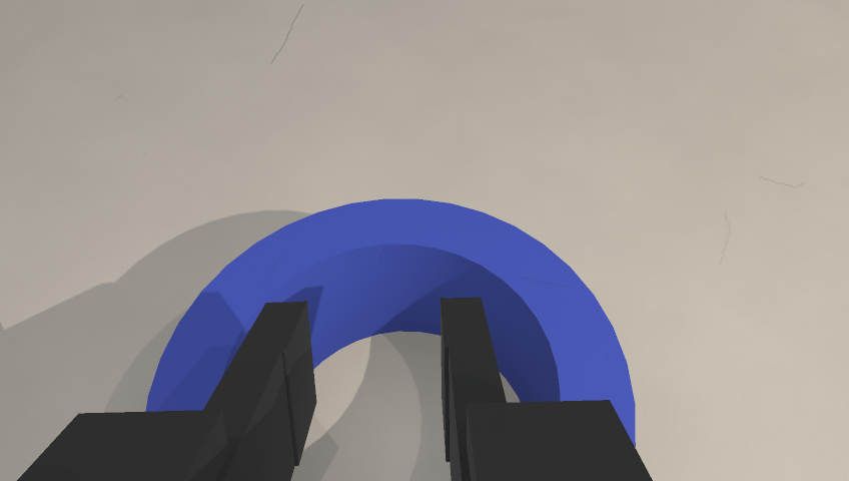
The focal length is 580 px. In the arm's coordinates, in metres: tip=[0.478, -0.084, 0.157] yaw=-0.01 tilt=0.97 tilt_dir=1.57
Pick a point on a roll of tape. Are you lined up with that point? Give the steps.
Roll of tape: pixel (400, 291)
Going straight down, the gripper lands at: (398, 451)
Error right in the image ≈ 0.003 m
Error up in the image ≈ 0.039 m
Image right, in the arm's axes = (cos(yaw), sin(yaw)) = (cos(-0.01), sin(-0.01)) = (1.000, -0.010)
Image up, in the arm's axes = (-sin(yaw), cos(yaw)) = (0.010, 1.000)
Move = error right × image right + error up × image up = 0.003 × (1.000, -0.010) + 0.039 × (0.010, 1.000) = (0.003, 0.039) m
Target = tip + move = (0.478, -0.084) + (0.003, 0.039) = (0.481, -0.045) m
Length of the move = √(0.003² + 0.039²) = 0.039 m
Lined up (within 0.02 m)? 0.039 ≥ 0.02, so no
